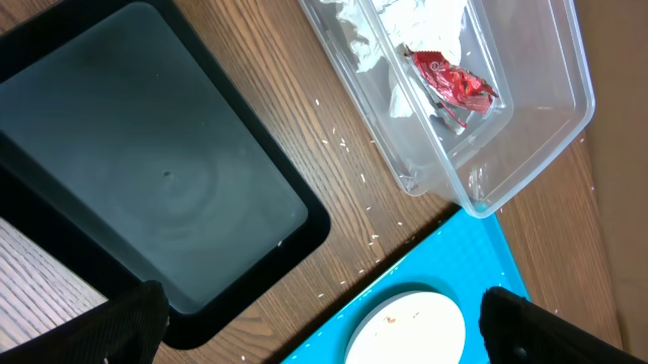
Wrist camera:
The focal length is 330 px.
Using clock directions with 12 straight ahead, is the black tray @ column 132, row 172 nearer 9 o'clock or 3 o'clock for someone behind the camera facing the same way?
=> 9 o'clock
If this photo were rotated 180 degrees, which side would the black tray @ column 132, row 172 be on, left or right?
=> right
